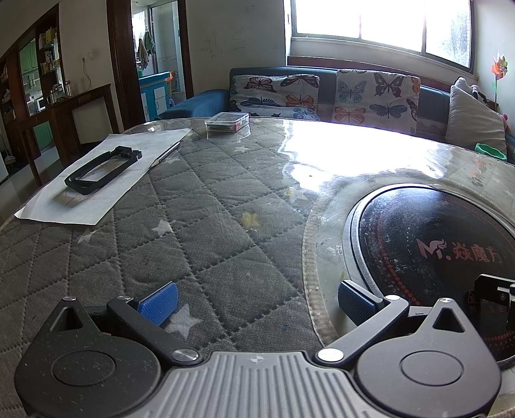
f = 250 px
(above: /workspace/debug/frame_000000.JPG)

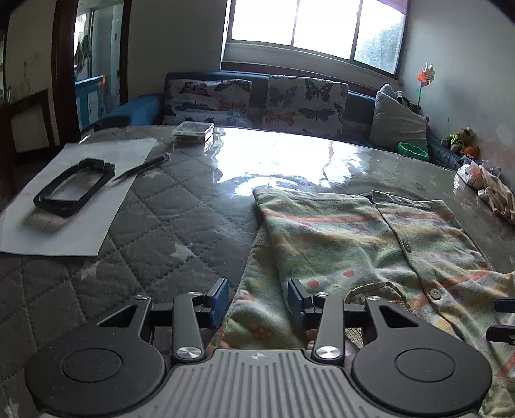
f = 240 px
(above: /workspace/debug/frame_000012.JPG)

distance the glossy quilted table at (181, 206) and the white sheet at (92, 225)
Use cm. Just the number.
9.7
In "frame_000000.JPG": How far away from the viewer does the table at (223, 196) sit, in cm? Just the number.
25.2
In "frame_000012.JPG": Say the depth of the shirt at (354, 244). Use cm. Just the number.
21.4
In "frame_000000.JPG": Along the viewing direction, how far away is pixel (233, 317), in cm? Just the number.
14.0
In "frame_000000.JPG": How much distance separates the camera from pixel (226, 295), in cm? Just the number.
15.4
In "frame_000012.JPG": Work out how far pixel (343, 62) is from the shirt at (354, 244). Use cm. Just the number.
270.0
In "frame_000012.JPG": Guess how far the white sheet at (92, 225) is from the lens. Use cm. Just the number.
19.8
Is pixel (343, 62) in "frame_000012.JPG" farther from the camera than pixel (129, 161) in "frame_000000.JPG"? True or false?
True.
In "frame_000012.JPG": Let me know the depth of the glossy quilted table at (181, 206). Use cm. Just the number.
24.0
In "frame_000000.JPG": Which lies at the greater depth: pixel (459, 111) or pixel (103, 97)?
pixel (103, 97)
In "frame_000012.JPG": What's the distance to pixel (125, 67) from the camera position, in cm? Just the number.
139.5
